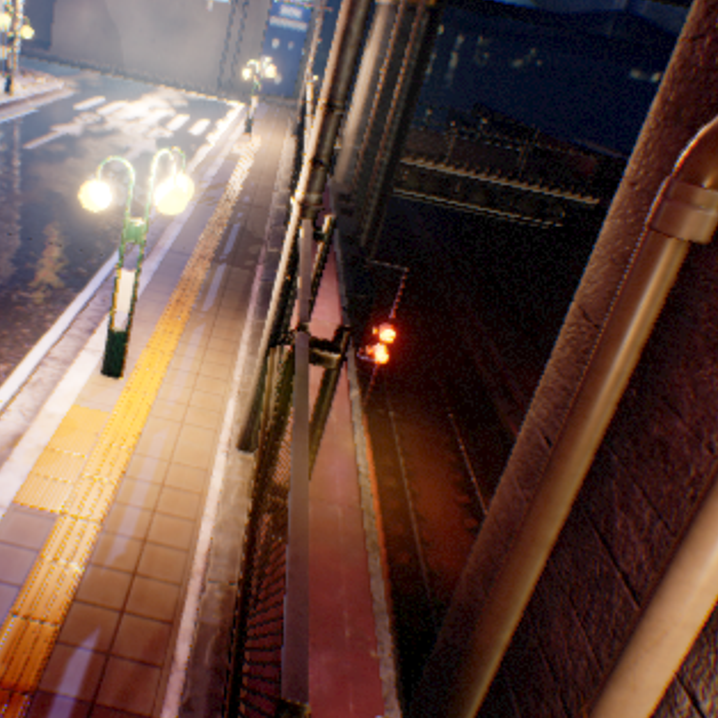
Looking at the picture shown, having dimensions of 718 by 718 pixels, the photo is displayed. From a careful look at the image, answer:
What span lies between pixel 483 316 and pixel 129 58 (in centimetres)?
1974

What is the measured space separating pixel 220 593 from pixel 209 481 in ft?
4.24

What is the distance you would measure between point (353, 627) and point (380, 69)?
2100cm

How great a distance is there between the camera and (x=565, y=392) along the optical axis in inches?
187

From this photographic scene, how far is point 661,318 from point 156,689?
3413mm

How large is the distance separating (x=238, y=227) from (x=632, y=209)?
9653mm

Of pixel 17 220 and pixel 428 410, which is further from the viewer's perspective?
pixel 428 410

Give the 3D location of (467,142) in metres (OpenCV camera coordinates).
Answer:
(4.58, -9.72, 33.26)

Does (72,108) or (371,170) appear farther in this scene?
(371,170)

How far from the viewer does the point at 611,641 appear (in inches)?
150

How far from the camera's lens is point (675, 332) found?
12.4 feet

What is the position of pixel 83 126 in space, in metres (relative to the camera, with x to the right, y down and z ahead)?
(-7.70, -6.51, 18.98)

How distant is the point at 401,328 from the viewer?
104ft

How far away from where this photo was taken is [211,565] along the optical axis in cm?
529

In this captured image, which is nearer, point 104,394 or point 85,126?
point 104,394

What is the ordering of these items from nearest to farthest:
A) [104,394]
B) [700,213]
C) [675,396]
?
1. [700,213]
2. [675,396]
3. [104,394]

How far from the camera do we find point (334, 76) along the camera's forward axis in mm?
5343

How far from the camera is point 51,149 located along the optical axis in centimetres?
1581

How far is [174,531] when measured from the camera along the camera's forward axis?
18.0 ft

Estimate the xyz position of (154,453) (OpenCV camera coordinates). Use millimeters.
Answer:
(-1817, 820, 6279)

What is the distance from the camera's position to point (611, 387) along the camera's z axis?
3749 millimetres

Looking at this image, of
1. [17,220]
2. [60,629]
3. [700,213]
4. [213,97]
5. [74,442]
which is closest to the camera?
[700,213]

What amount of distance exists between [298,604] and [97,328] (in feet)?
23.6
